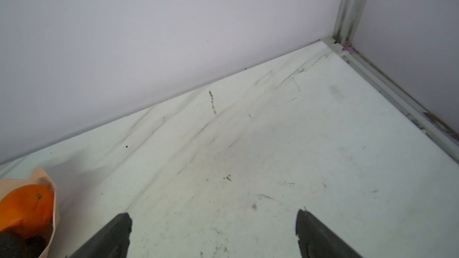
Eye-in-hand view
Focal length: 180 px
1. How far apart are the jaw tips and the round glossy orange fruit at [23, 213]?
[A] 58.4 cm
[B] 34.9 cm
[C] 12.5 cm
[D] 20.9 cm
[B]
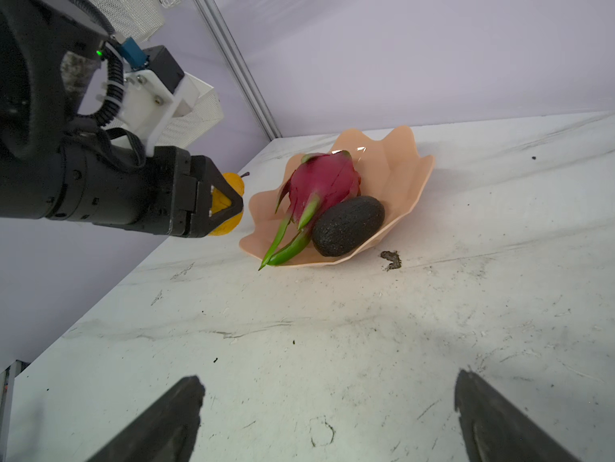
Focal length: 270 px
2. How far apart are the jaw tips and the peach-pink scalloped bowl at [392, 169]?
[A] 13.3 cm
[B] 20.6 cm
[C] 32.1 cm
[C]
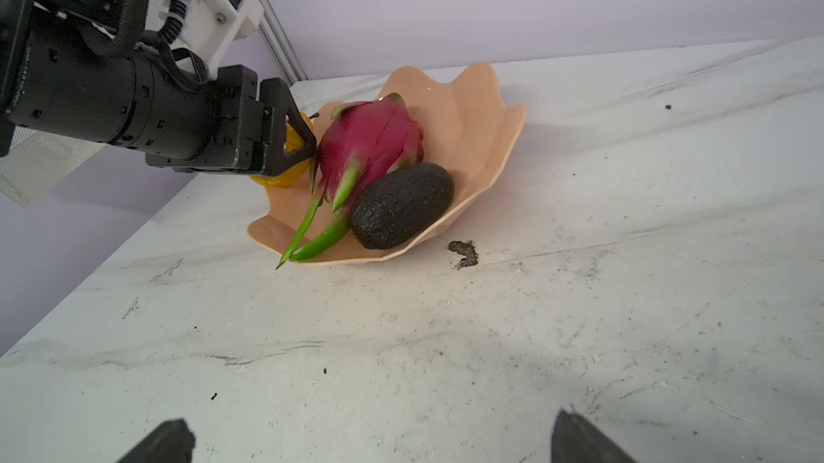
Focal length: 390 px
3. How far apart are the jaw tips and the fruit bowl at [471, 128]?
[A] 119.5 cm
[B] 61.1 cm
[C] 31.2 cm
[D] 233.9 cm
[C]
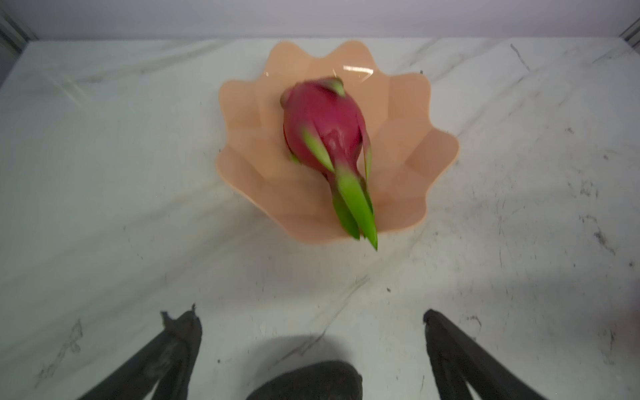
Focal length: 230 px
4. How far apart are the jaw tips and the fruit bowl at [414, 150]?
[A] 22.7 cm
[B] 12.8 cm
[A]
